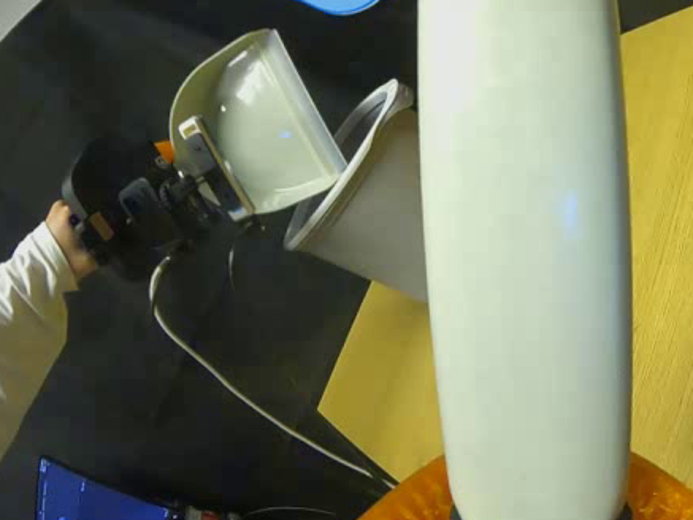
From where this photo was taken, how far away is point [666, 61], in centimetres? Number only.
48.4
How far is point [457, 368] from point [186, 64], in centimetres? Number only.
114.5
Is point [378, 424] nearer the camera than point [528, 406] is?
no
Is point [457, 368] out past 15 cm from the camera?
no
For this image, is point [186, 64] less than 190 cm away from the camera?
yes
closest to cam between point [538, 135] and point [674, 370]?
point [538, 135]
